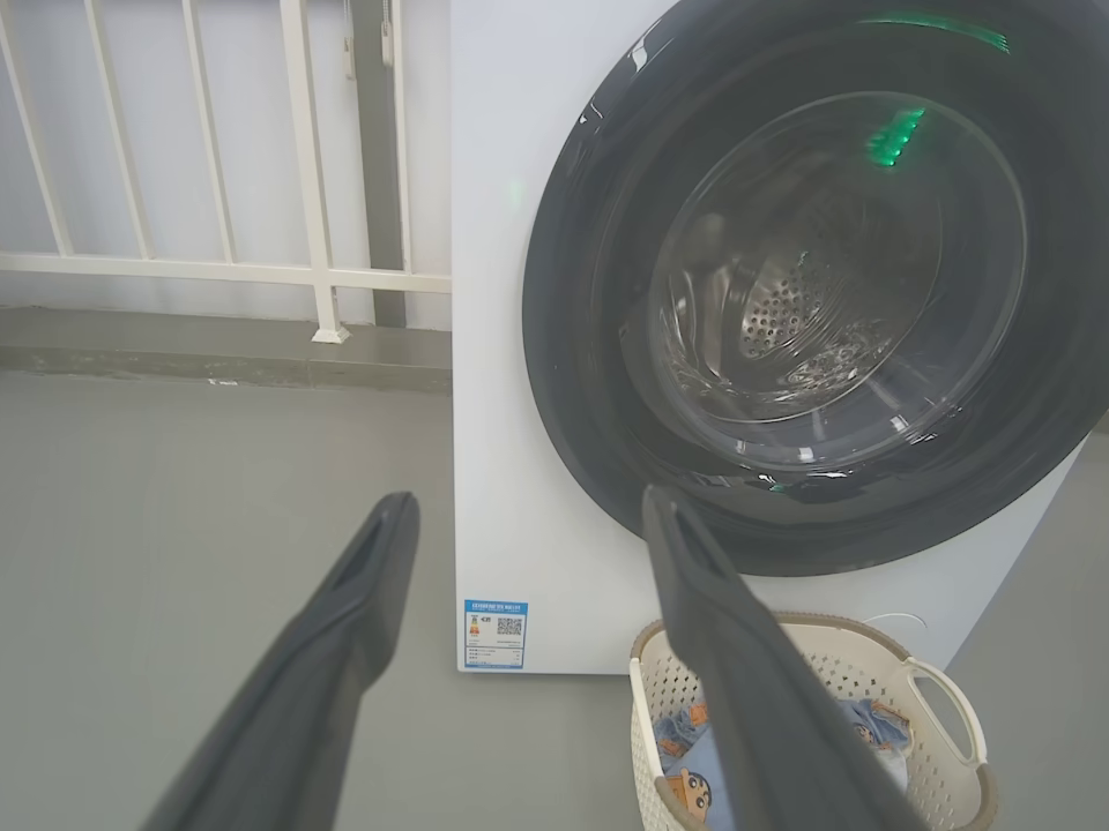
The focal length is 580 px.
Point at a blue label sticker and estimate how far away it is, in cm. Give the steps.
Location: (493, 619)
Endpoints: (464, 634), (525, 634)
Apparent size = 525 - 464 = 61 px
True size: about 6.2 cm
Depth = focal length * true size / apparent size = 580 * 6.2 / 61 = 59.0 cm
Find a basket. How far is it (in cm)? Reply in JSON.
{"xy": [857, 659], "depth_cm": 57.3}
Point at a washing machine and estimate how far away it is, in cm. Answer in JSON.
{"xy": [827, 209], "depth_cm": 43.7}
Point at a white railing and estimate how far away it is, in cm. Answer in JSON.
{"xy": [319, 275], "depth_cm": 115.2}
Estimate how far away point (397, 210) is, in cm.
109.9
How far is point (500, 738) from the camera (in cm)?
57.9
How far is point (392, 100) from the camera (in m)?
1.002
